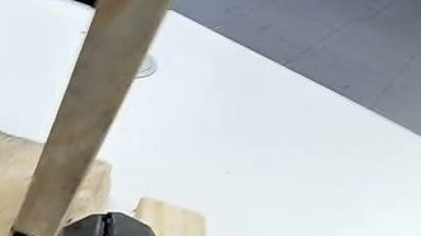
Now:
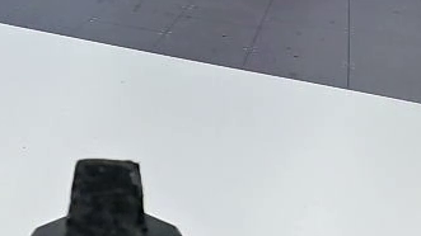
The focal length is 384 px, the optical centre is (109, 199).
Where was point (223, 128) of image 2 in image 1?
out of view
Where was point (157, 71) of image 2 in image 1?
[369, 129]
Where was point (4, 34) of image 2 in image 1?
[202, 36]
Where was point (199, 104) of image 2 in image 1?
out of view
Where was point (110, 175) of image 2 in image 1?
on the gripper
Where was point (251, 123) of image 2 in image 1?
out of view
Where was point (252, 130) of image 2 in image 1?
out of view
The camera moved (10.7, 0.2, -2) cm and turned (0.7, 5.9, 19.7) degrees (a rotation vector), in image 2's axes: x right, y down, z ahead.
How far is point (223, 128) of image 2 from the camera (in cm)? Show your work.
In image 1: out of view, so can't triangulate
Estimated depth ≈ 30.3 cm
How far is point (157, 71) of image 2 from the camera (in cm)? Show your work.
In image 1: (369, 129)
Lens distortion: small
Corrected for the turn = (369, 129) rotated by (-0.7, -5.9, -19.7) degrees = (280, 66)
Parallax in x = 280 − 157 = 123 px
Pixels from centre = 280 − 109 = 171 px
Depth = (focal length × move right − pixels from centre × move ahead) / parallax = (384 × 10.7 − 171 × (-2)) / 123 = (4108.8 − (-342)) / 123 = 4450.8 / 123 = 36.2 cm
